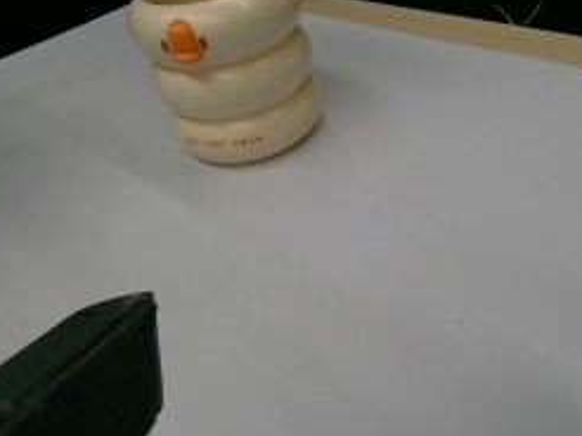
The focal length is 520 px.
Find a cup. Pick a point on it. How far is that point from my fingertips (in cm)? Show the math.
Where the fingertips would meet: at (399, 300), depth ≈ 11.2 cm
Cup: at (218, 36), depth ≈ 27.6 cm
Forward = object depth - fingertip depth = 27.6 - 11.2 = 16.4 cm
Right of the fingertips ≈ -8.4 cm
Down from the fingertips ≈ -13.2 cm
Total distance = √(forward² + right² + down²) = √(16.4² + (-8.4)² + (-13.2)²) = 22.7 cm
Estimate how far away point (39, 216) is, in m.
0.330
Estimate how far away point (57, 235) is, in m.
0.314
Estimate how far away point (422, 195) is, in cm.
29.4
